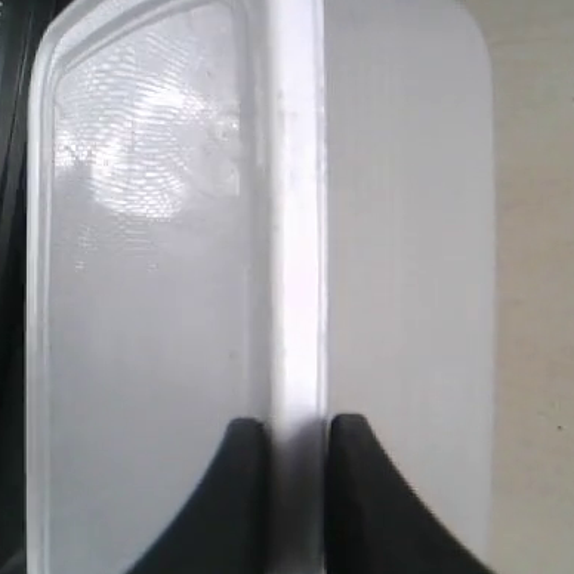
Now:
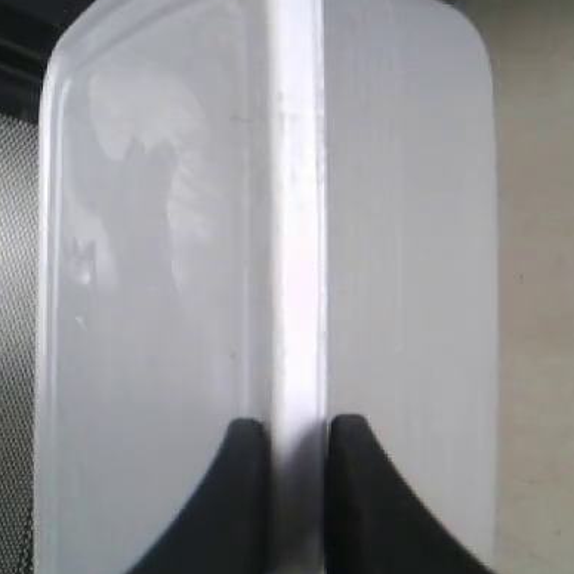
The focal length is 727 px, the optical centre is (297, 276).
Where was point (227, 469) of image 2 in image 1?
on the gripper
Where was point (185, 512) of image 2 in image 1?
on the gripper
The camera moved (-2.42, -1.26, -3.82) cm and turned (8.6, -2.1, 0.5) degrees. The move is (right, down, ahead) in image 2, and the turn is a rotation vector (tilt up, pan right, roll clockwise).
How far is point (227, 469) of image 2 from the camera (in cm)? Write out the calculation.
In image 1: it moves with the camera, so can't triangulate
Estimated depth: about 9.8 cm
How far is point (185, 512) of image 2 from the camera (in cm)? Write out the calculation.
In image 1: it moves with the camera, so can't triangulate
Estimated depth: about 8.8 cm
